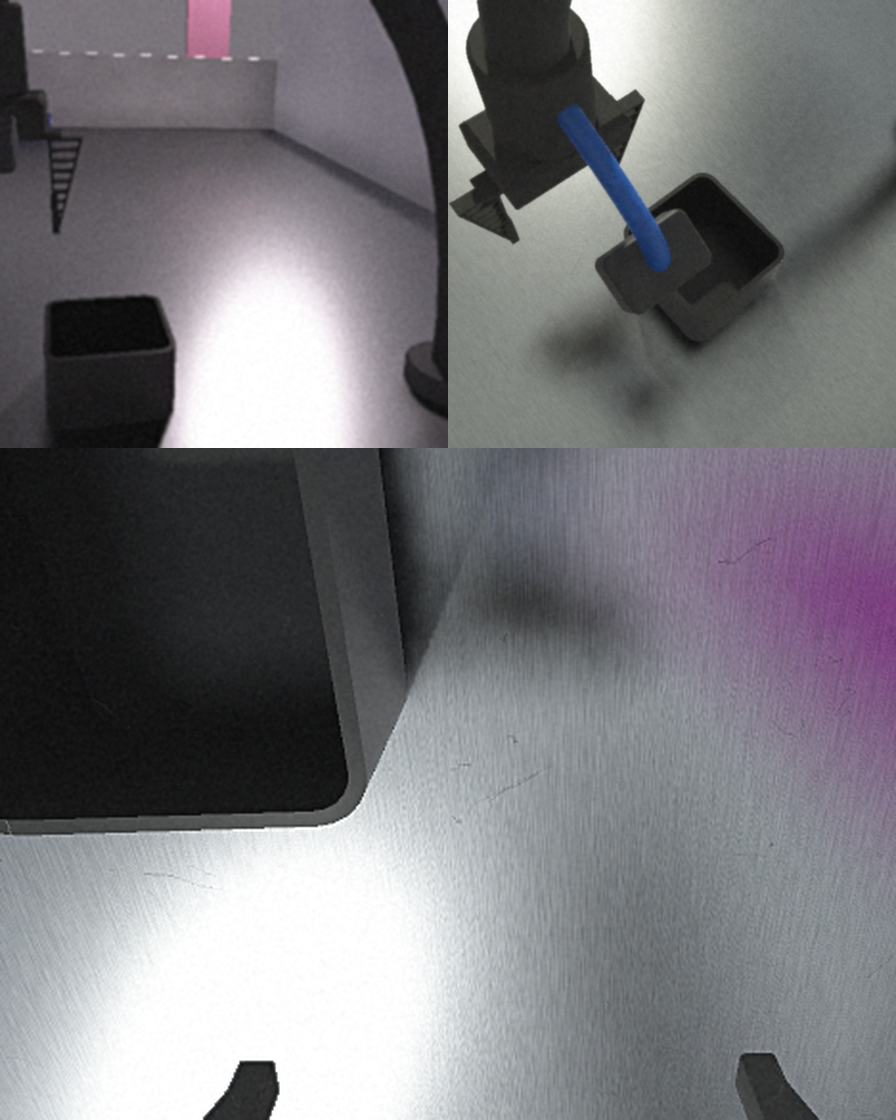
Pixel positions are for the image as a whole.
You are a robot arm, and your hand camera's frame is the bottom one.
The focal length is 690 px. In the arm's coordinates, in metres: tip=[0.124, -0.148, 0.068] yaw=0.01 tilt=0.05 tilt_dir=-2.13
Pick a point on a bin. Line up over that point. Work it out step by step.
Bin: pixel (106, 560)
Spot straight below the gripper: (519, 785)
Error right in the image ≈ -0.116 m
Error up in the image ≈ 0.071 m
Image right, in the arm's axes = (cos(yaw), sin(yaw)) = (cos(0.01), sin(0.01)) = (1.000, 0.010)
Image up, in the arm's axes = (-sin(yaw), cos(yaw)) = (-0.010, 1.000)
Move = error right × image right + error up × image up = -0.116 × (1.000, 0.010) + 0.071 × (-0.010, 1.000) = (-0.117, 0.070) m
Target = tip + move = (0.124, -0.148) + (-0.117, 0.070) = (0.007, -0.078) m
Length of the move = √((-0.117)² + 0.070²) = 0.136 m
Lined up already (within 0.02 m)? 0.136 ≥ 0.02, so no
